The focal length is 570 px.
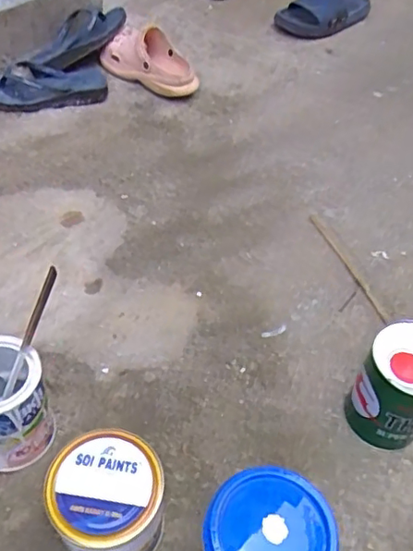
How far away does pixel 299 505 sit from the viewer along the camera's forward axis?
50.7cm

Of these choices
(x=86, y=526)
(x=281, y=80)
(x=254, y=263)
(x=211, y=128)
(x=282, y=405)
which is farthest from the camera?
(x=281, y=80)

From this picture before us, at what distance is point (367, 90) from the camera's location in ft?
3.896

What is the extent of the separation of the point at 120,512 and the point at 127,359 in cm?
27.9

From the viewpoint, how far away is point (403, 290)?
86.4 cm

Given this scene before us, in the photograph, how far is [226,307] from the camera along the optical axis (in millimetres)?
842

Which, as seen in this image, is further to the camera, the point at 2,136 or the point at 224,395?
the point at 2,136

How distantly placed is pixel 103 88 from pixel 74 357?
65.7cm

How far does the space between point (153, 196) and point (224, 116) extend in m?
0.279

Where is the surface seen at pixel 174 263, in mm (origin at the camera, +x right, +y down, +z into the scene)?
(-50, -19, 888)

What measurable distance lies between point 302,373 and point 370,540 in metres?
0.219

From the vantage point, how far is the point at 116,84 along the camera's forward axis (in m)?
1.230

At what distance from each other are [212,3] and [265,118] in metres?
0.539

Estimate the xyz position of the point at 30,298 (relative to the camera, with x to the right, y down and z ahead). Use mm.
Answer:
(-262, 34, 847)

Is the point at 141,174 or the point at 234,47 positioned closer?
the point at 141,174

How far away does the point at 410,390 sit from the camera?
0.606 meters

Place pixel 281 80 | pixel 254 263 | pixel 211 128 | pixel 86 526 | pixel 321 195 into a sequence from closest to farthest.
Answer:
pixel 86 526 < pixel 254 263 < pixel 321 195 < pixel 211 128 < pixel 281 80

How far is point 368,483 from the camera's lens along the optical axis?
67.7cm

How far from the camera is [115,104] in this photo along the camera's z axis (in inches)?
46.49

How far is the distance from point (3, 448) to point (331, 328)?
465 millimetres

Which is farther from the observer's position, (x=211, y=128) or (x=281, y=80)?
(x=281, y=80)

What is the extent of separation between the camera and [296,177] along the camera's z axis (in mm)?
1046

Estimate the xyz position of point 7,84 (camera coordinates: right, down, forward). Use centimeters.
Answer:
(-40.3, -38.7, 115.8)
